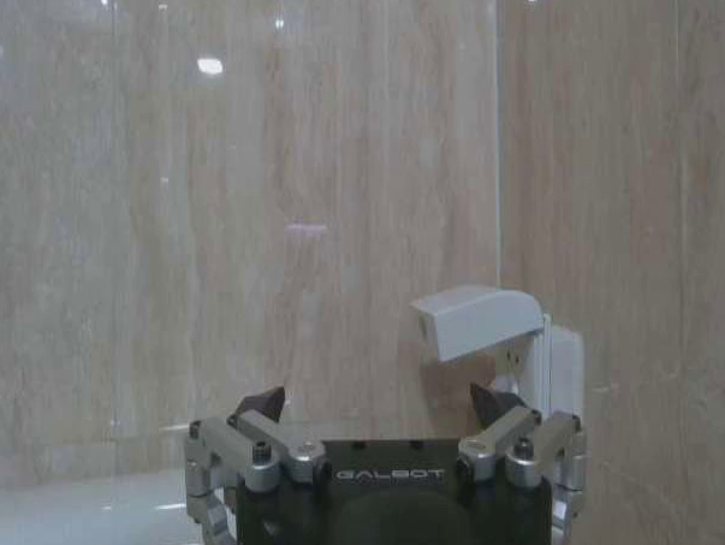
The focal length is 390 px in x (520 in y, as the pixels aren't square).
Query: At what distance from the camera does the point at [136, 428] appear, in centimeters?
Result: 37.8 cm.
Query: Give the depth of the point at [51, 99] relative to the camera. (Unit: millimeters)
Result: 398 mm.
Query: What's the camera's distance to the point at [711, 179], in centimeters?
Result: 29.4 cm.
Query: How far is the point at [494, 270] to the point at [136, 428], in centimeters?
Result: 40.8 cm.
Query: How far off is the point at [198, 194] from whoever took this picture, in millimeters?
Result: 411 mm.
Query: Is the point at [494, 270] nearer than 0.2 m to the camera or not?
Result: Nope.
